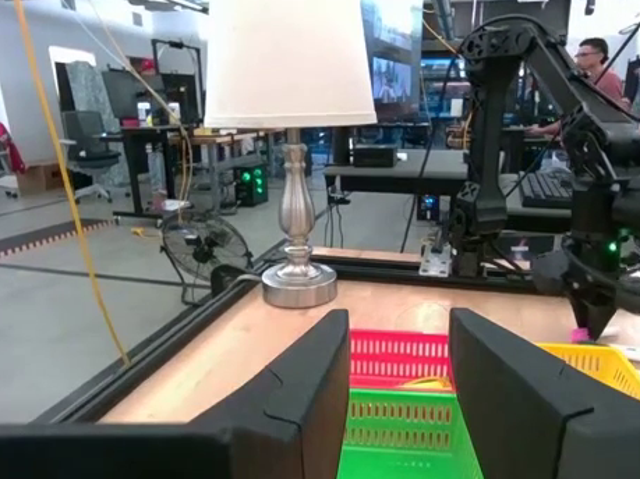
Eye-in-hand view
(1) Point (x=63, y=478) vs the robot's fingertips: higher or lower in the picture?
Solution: Point (x=63, y=478) is lower in the picture.
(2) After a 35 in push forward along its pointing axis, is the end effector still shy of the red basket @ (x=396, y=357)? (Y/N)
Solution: N
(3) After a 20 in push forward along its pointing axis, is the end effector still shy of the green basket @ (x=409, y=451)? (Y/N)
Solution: N
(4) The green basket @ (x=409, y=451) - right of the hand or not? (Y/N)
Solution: Y
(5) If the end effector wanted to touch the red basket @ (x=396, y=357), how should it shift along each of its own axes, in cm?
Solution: The hand-frame displacement from the fingertips to the red basket @ (x=396, y=357) is 4.1 cm right, 25.1 cm down and 36.1 cm forward.
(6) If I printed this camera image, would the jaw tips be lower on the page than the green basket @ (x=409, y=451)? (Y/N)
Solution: N.
